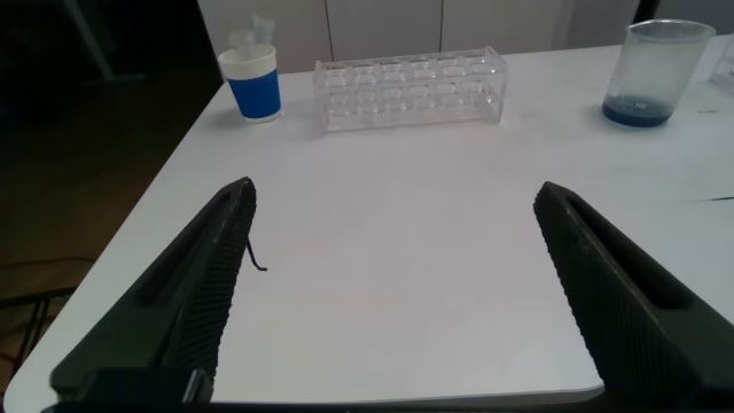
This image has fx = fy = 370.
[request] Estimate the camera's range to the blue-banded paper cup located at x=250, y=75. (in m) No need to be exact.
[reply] 0.49 m
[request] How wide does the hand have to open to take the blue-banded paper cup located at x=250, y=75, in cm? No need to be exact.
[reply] 6 cm
